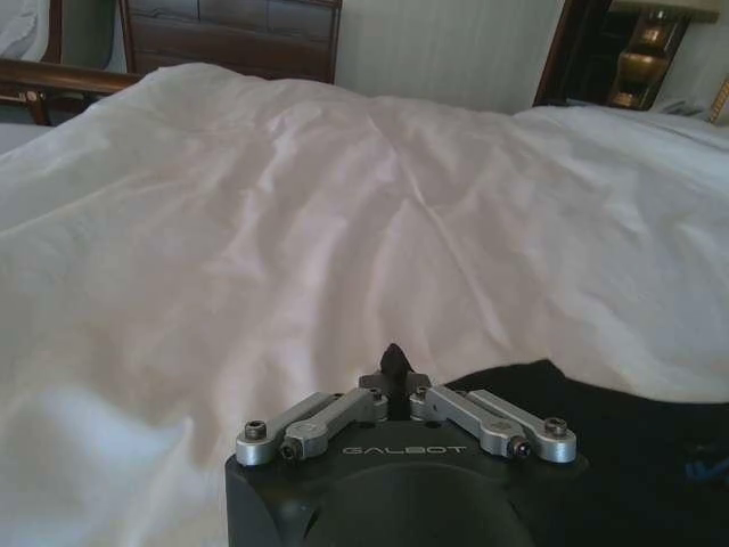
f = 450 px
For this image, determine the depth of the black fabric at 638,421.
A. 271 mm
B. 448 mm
A
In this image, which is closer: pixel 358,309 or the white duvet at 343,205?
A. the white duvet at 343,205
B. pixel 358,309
B
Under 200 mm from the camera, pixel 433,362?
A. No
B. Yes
A
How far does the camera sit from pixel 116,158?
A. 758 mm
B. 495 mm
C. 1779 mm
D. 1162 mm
B
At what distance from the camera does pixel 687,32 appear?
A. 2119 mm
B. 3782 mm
A
